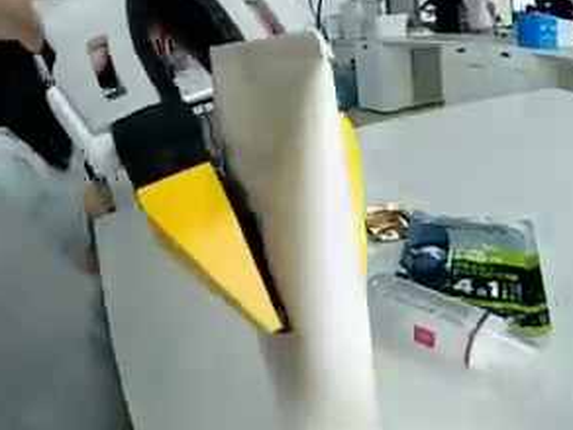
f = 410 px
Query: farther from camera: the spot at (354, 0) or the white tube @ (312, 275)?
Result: spot at (354, 0)
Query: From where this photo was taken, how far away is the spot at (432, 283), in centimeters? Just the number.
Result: 29
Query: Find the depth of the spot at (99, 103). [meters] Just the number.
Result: 0.11
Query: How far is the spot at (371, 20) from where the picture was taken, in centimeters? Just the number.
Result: 349
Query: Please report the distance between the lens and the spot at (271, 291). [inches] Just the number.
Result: 4
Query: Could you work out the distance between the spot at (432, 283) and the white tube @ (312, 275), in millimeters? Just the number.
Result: 217
